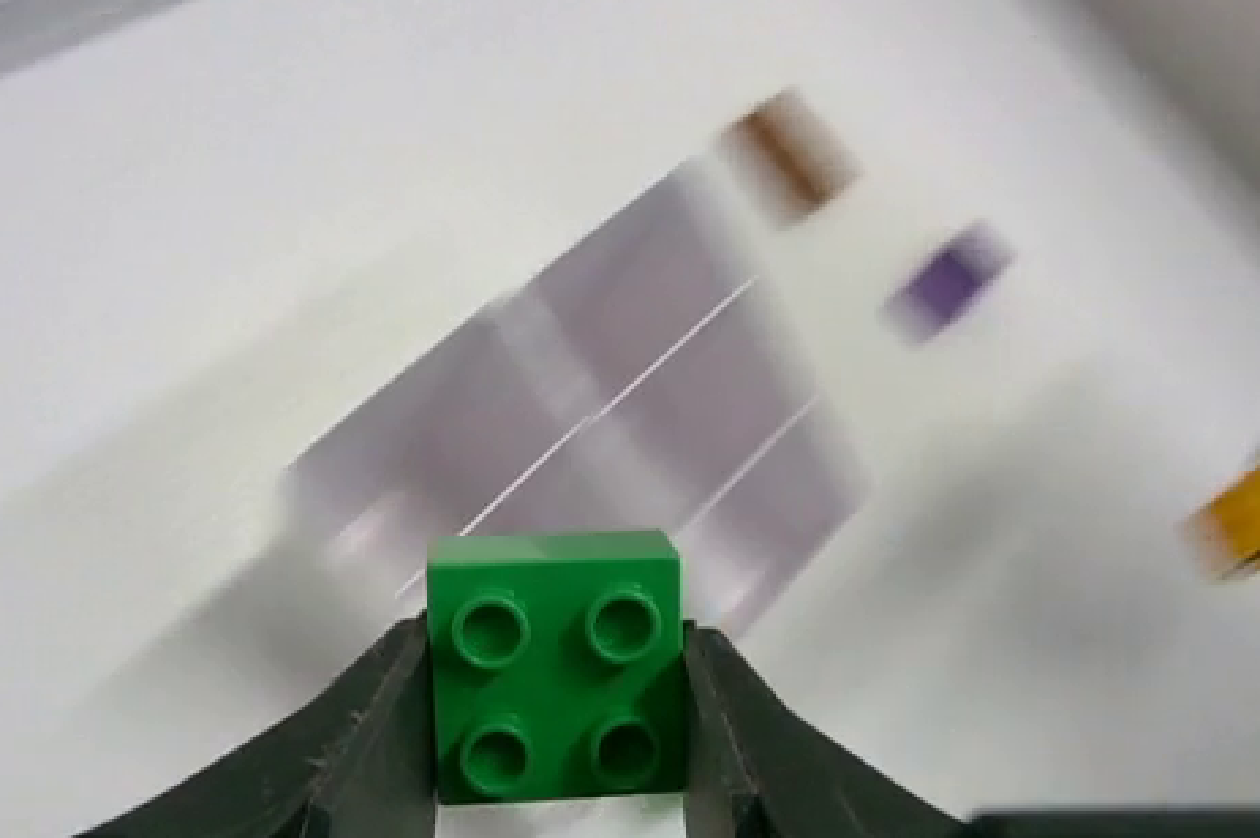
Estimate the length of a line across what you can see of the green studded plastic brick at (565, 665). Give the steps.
Real size: about 3.0 cm
Opposite edges: (433, 672), (678, 660)
Apparent size = sqrt((678 - 433)^2 + (672 - 660)^2) = 245 px
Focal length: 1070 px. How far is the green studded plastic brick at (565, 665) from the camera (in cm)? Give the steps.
Depth = focal length * real size / apparent size = 1070 * 3.0 / 245 = 13.1 cm
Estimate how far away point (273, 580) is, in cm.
41.8
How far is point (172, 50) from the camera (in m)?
0.476
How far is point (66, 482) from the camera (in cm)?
40.4
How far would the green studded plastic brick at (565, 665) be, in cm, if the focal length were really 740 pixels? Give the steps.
Depth = focal length * real size / apparent size = 740 * 3.0 / 245 = 9.1 cm
